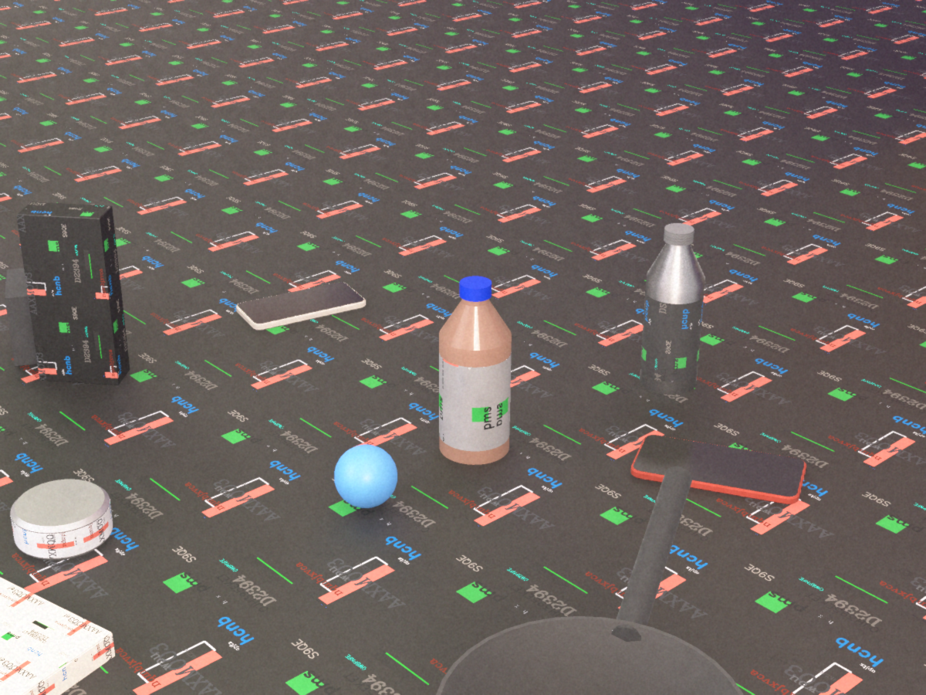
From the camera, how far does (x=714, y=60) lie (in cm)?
272.7

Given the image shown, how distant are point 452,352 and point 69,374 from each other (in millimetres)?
453

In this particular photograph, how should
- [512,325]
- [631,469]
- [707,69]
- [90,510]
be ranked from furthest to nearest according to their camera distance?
[707,69]
[512,325]
[631,469]
[90,510]

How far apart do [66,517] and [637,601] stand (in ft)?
1.724

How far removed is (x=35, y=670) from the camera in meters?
1.093

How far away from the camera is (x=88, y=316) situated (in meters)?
1.518

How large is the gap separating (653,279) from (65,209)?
60.6 cm

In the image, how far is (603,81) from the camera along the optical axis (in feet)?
8.525

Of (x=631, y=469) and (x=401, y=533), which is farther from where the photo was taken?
(x=631, y=469)

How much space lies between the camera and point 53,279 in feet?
4.936

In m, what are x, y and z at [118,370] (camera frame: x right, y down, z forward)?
(-0.366, 0.024, 1.548)

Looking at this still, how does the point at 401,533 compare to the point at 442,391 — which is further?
the point at 442,391

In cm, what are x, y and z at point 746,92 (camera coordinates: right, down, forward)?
(49.5, -44.5, 254.2)

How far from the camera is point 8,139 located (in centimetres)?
229.3

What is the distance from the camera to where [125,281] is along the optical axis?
179.8 centimetres

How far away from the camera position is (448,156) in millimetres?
2228

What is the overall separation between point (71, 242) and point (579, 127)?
108.6 cm
